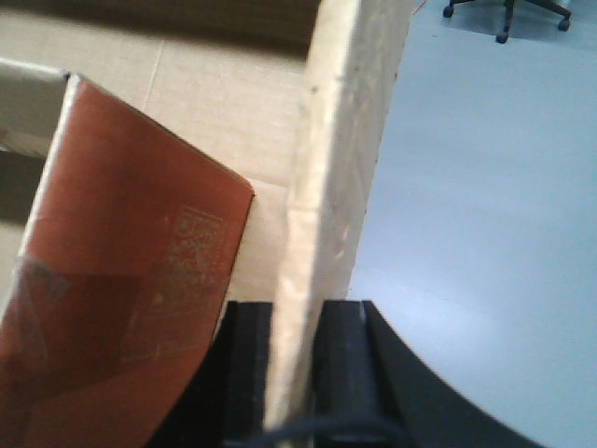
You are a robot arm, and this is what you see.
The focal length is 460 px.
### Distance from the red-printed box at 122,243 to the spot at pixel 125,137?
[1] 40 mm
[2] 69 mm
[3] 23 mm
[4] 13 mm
[1]

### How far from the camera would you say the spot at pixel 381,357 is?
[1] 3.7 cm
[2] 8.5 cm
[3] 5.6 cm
[2]

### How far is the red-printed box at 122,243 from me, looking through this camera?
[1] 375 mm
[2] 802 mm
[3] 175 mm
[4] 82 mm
[3]

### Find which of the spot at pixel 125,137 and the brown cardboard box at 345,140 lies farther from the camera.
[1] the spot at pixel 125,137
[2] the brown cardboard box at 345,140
[1]

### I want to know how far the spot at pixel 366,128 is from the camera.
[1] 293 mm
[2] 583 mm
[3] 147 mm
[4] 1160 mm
[3]

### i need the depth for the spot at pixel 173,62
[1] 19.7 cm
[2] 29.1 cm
[2]

